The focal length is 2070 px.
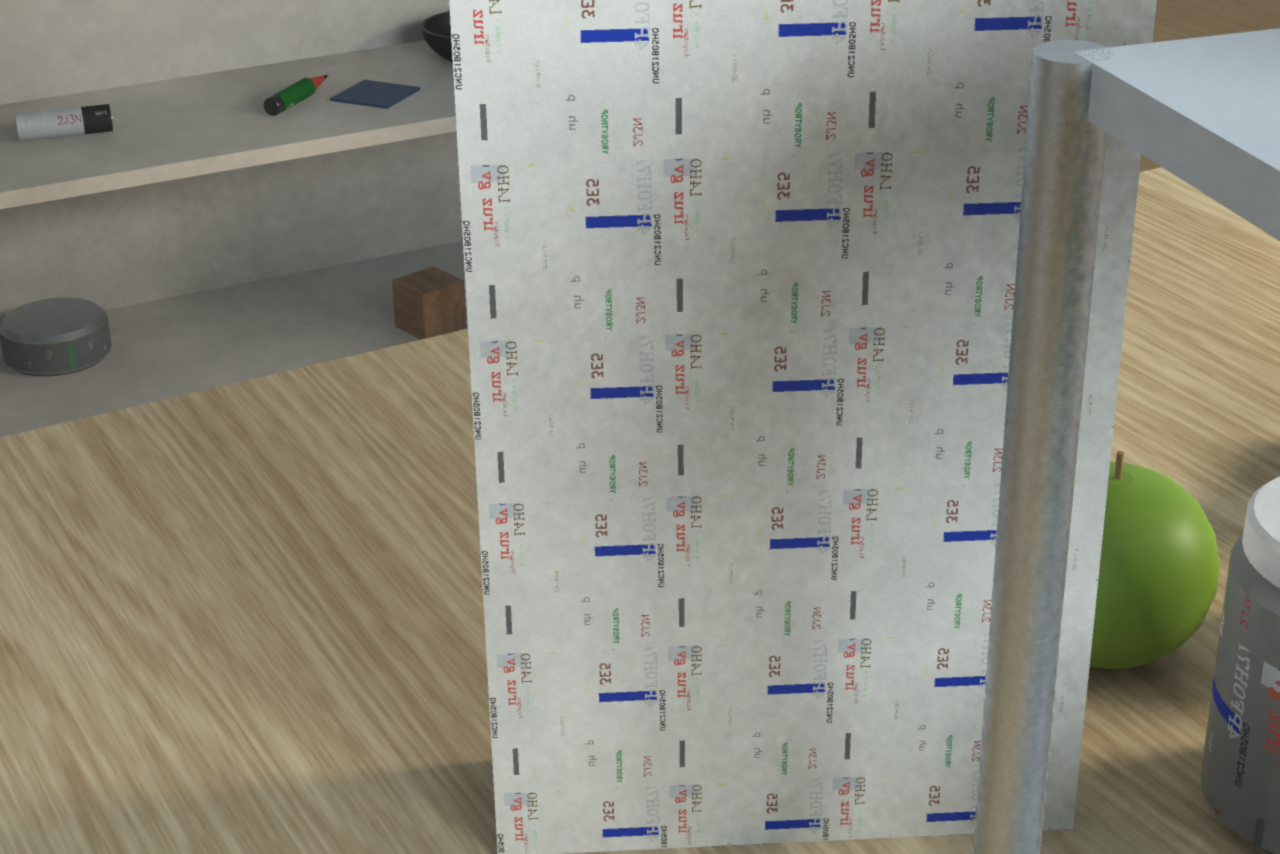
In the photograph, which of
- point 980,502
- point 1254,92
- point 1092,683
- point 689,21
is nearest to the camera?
point 1254,92

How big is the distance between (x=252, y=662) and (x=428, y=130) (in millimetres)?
886

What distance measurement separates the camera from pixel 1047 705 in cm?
54.1

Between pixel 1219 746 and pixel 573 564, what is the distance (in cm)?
22.1

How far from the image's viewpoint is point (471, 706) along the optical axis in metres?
0.750

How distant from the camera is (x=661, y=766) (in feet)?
2.165

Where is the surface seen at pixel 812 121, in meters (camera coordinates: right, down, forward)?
(0.047, -0.083, 0.565)

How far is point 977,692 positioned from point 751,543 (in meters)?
0.093

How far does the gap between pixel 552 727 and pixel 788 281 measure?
0.543ft

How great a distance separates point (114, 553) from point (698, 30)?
1.343ft

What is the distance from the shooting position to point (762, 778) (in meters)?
0.664

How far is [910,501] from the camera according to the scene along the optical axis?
0.621 m

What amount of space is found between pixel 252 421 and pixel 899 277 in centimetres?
44.8

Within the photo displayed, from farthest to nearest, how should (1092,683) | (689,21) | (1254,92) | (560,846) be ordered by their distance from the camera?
(1092,683)
(560,846)
(689,21)
(1254,92)

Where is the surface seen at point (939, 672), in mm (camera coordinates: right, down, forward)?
(94, 77, 650)

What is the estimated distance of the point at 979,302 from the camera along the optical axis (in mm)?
592

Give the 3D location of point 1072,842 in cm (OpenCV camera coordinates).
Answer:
(14.1, 13.6, 67.6)

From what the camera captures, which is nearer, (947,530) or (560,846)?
(947,530)

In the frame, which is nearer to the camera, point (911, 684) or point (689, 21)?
point (689, 21)

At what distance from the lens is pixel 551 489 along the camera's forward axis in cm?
61.2

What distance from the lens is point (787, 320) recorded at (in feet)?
1.941

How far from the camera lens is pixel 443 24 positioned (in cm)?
175.8
